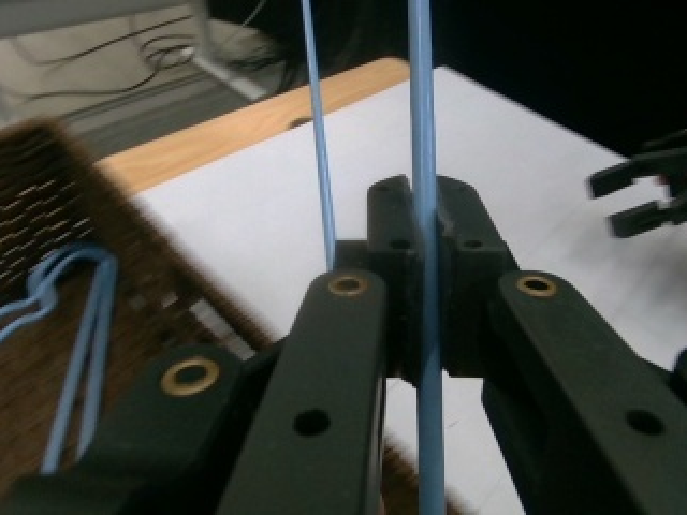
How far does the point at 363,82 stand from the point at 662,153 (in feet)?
1.385

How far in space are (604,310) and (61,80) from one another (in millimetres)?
2027

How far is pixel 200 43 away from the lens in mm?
1951

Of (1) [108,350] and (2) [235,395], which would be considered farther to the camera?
(1) [108,350]

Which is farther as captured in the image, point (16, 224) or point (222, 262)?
point (222, 262)

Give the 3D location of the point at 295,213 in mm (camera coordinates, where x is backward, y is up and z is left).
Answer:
(-447, 42, 45)

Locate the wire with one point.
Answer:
(424, 129)

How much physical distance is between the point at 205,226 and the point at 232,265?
5.5 cm

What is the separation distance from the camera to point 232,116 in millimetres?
593

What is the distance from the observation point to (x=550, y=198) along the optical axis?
0.491 m

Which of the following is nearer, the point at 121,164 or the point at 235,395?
the point at 235,395

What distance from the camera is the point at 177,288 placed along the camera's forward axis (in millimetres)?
281

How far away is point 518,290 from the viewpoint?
7.5 centimetres

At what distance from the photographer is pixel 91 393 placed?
30.8 centimetres

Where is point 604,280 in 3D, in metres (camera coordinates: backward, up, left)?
(-0.413, -0.021, -0.243)

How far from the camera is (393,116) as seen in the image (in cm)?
58.0

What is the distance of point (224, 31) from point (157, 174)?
1.999 metres

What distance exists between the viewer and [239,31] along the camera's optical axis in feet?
7.330
